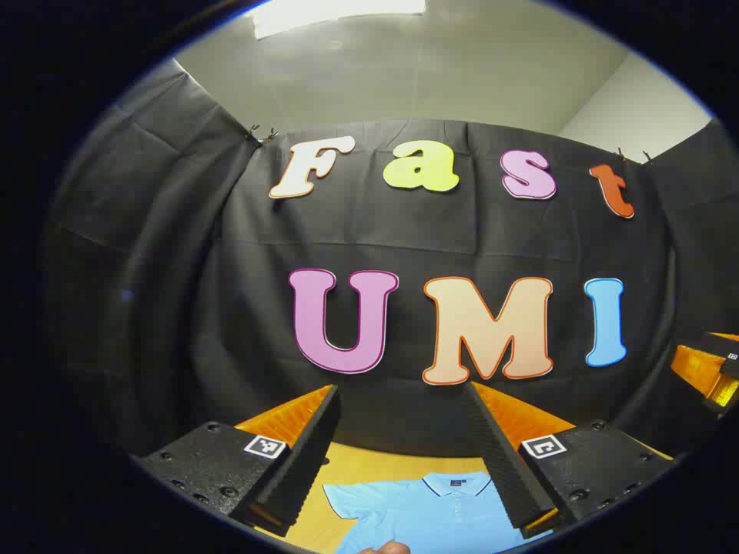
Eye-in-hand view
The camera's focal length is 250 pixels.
Operator: Relative to the camera, is the point at (553,388) nearer than the point at (511,223)? Write 1 for yes and 0 for no.
Robot: 1
Operator: Depth comparison between the point at (522,120) and the point at (217,248): which is farther?
Robot: point at (522,120)
Operator: What's the depth of the point at (224,244) in this frame? Answer in centimeters. Number only.
Robot: 73.0
Operator: From this vantage point, how far off is the point at (436,408)? Answer in centimeters. Number only.
Robot: 50.6
Operator: Estimate depth: the point at (362,312). Answer in centimeters. Number only.
Robot: 58.6
Operator: how far between the point at (511,223) and the point at (217,248)
Answer in centimeters. Number only.
Robot: 92.9
